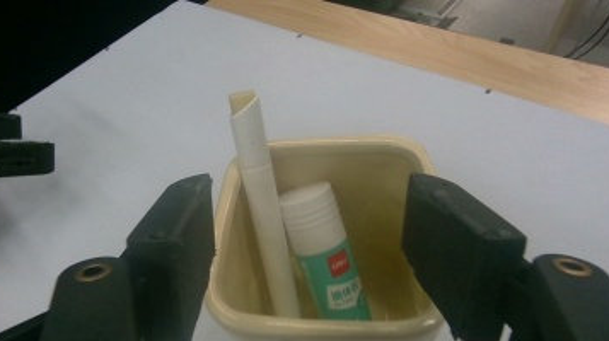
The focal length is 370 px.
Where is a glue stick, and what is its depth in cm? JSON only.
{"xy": [309, 208], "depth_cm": 16.1}
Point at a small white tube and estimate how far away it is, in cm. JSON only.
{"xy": [246, 116], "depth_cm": 13.9}
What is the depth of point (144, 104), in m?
0.370
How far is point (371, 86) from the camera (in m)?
0.339
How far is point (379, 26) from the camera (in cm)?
42.7
